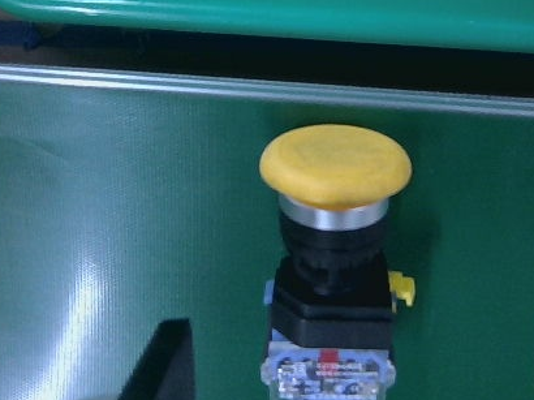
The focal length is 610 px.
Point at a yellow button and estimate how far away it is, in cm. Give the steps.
Location: (330, 166)
Edges: (259, 166), (410, 166)
Apparent size = 410 − 259 = 151 px
Physical size ≈ 4.0 cm
Distance = focal length × physical size / apparent size = 610 × 4.0 / 151 = 16.2 cm
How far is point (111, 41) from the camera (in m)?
0.24
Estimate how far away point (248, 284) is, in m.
0.18
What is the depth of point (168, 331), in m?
0.14
